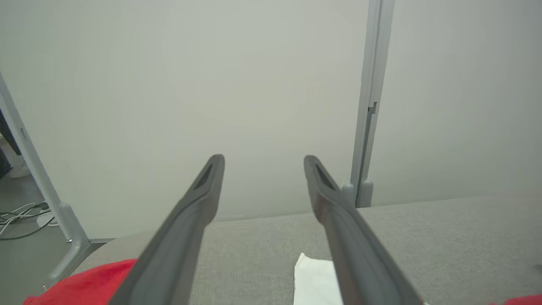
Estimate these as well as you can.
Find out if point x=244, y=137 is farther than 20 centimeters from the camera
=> Yep.
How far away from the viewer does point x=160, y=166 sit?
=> 63.3 centimeters.
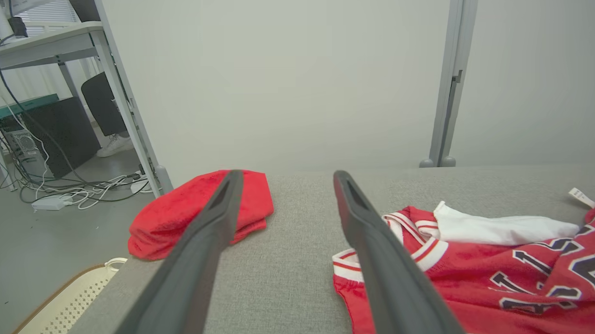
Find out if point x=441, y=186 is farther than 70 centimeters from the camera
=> Nope.
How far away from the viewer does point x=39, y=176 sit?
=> 146.6 centimeters.
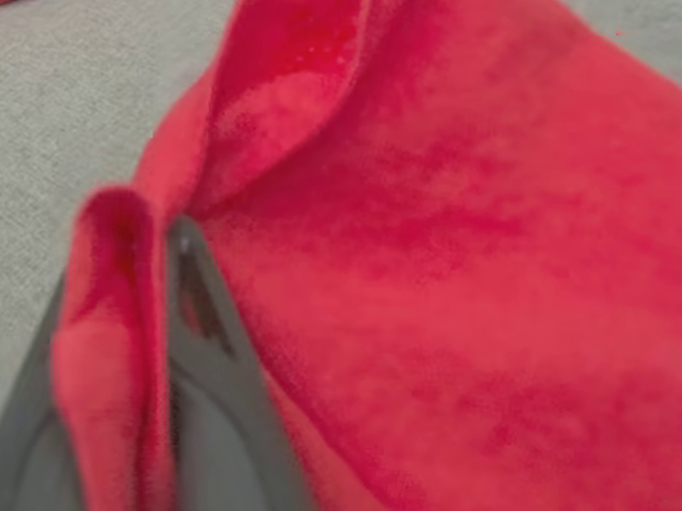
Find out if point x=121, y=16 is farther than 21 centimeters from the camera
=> Yep.
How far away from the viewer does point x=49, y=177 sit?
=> 26.8 centimeters.
